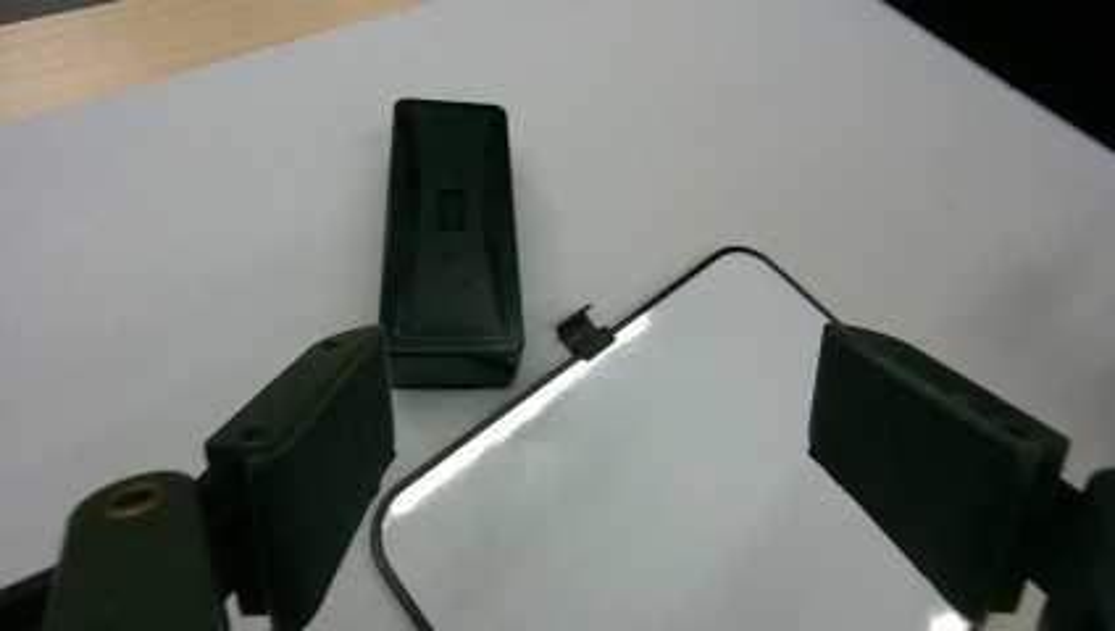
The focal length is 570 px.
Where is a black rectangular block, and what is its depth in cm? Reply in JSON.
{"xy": [448, 237], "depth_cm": 21.3}
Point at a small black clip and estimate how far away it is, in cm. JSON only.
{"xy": [585, 329], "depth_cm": 23.0}
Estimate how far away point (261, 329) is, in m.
0.21
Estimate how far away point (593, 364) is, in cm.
22.3
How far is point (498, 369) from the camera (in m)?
0.20
